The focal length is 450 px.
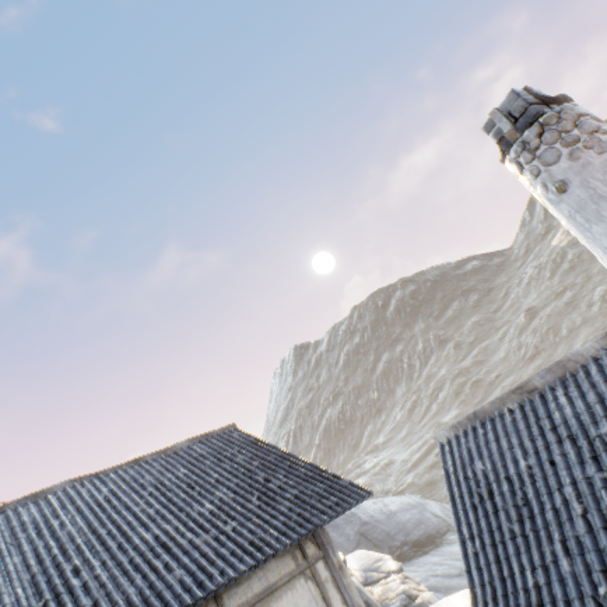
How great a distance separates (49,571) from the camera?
22.8 feet

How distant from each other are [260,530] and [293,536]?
24.0 inches

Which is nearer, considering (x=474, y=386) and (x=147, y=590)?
(x=147, y=590)

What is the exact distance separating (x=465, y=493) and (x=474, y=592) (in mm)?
1314

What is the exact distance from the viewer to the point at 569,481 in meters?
6.42

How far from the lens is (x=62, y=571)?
6.97m

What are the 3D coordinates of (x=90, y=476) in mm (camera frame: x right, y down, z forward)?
(-4797, 3810, 9769)

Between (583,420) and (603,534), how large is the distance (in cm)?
139

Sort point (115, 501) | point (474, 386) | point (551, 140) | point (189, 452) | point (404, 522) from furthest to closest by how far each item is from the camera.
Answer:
point (474, 386), point (404, 522), point (189, 452), point (115, 501), point (551, 140)

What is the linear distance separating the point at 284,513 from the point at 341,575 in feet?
4.87

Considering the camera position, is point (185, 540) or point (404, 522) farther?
point (404, 522)

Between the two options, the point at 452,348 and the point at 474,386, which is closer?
the point at 474,386

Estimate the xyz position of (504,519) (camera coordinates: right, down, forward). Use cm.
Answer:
(275, 300, 700)

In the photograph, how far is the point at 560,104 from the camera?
4.12 m

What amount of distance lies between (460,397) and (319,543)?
194 ft

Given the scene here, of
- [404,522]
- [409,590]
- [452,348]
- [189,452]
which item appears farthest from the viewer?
[452,348]

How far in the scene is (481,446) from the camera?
25.9 ft

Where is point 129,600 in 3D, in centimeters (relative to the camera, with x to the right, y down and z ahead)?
(-252, 419, 646)

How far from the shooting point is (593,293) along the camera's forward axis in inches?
2308

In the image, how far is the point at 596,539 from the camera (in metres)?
5.93

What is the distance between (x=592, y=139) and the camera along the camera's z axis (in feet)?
12.6

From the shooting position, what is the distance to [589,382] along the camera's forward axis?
6713mm

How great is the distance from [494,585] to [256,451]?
5.76 meters
